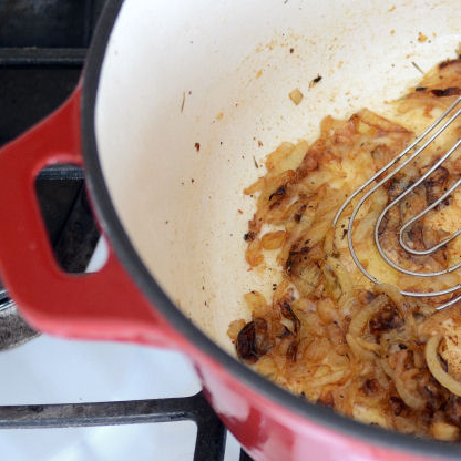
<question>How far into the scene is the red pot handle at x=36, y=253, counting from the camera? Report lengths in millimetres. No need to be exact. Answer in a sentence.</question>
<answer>The depth is 385 mm.</answer>
